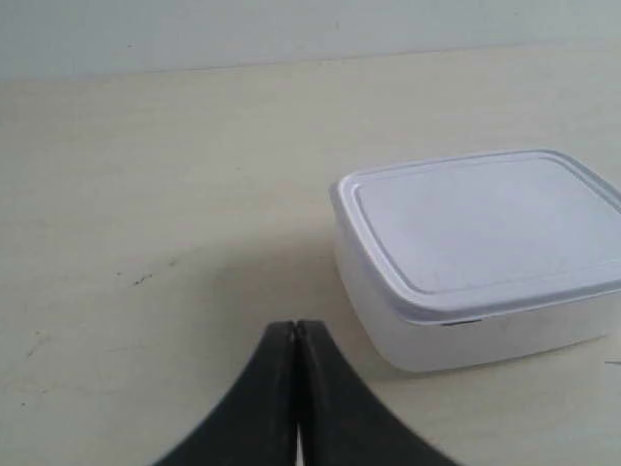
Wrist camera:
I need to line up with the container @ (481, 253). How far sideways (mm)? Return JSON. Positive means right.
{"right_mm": 107}
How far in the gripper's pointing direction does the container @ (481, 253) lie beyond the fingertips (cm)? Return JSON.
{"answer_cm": 16.4}
